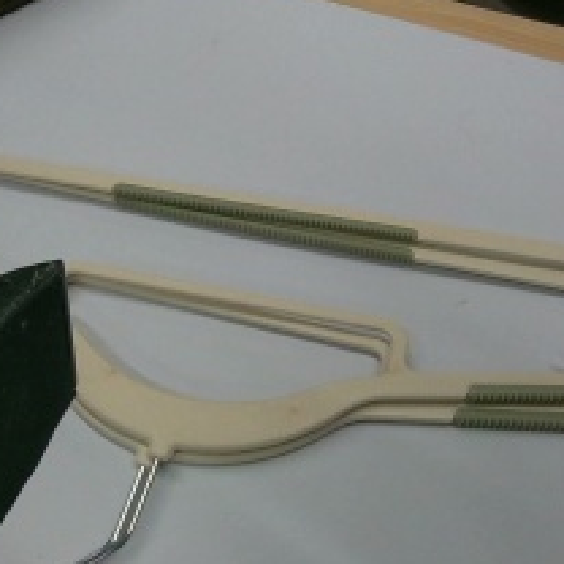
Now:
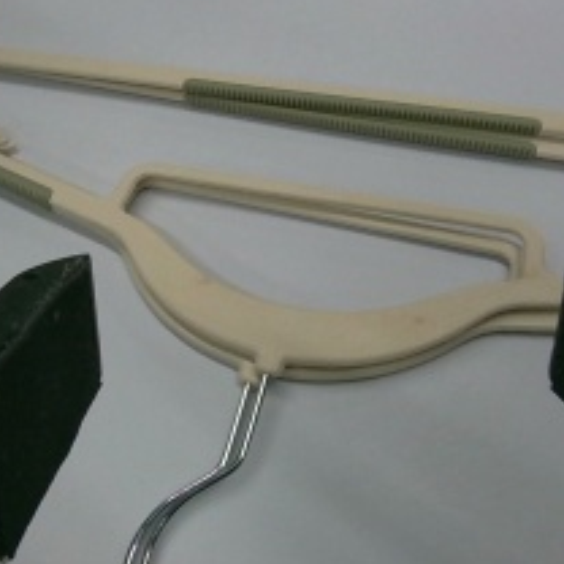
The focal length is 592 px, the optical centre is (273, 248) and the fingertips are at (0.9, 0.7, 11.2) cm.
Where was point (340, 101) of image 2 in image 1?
[248, 208]
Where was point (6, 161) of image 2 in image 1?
out of view
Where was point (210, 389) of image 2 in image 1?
[108, 472]
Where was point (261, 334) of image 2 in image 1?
[156, 422]
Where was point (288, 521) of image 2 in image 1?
out of view
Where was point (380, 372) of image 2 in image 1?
[258, 457]
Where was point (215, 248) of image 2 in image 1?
[127, 340]
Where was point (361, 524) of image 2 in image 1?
out of view
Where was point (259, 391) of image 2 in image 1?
[150, 473]
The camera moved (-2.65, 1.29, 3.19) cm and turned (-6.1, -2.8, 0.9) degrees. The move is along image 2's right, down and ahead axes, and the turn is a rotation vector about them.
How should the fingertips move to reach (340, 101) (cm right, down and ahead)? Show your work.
In image 1: (248, 208)
Lens distortion: small
Corrected for the turn = (248, 208) rotated by (6.1, 2.8, -0.9) degrees = (276, 144)
Disparity in x = 276 - 340 = -64 px
Pixels from centre = 276 - 273 = 3 px
Depth = (focal length * move right - pixels from centre * move ahead) / disparity = (592 * (-2.65) - 3 * 3.19) / (-64) = (-1568.8 - 9.57) / (-64) = -1578.37 / (-64) = 24.7 cm
Right of the camera = (x - centre x) * depth / focal length = (340 - 273) * 24.7 / 592 = 2.8 cm
Down from the camera = (y - centre y) * depth / focal length = (101 - 248) * 24.7 / 592 = -6.1 cm
Offset = (right, down, depth) - fingertips = (2.8, -6.1, 24.7) - (0.9, 0.7, 11.2) = (1.9, -6.8, 13.5) cm
Between the fingers? no
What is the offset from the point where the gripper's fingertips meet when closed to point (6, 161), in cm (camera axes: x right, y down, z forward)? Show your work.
In image 1: out of view, so can't triangulate
Depth by eye ~ 24.3 cm
Right of the camera = (x - centre x) * depth / focal length = (6 - 273) * 24.3 / 592 = -11.0 cm
Down from the camera = (y - centre y) * depth / focal length = (161 - 248) * 24.3 / 592 = -3.6 cm
Offset = (right, down, depth) - fingertips = (-11.0, -3.6, 24.3) - (0.9, 0.7, 11.2) = (-11.9, -4.3, 13.1) cm
Between the fingers? no
